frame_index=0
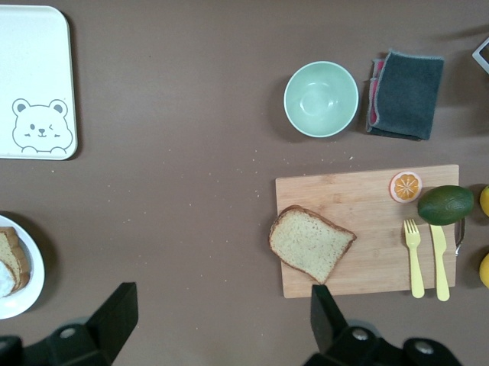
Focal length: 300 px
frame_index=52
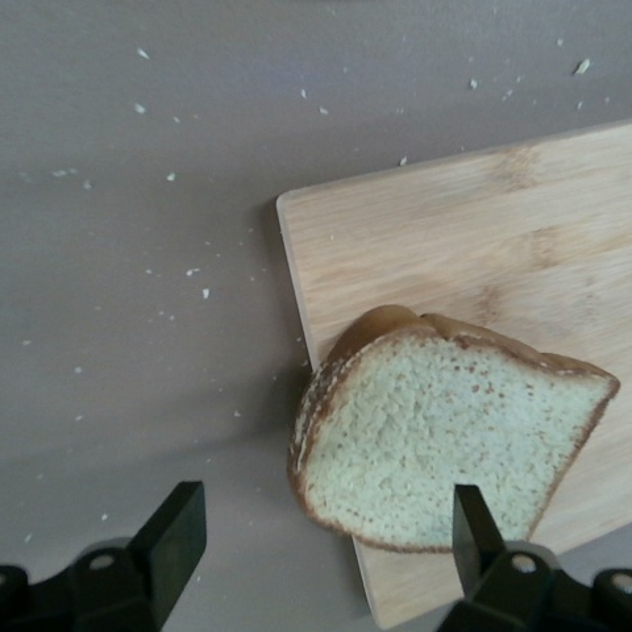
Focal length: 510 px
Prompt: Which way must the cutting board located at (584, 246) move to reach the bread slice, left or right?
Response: Left.

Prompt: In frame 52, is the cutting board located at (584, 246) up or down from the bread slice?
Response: Up.

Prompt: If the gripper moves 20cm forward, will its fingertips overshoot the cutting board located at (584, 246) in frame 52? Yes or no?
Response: Yes.

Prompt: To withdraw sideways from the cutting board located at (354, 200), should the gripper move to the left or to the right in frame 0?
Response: Left.

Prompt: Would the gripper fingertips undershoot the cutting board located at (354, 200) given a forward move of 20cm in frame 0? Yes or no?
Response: Yes.

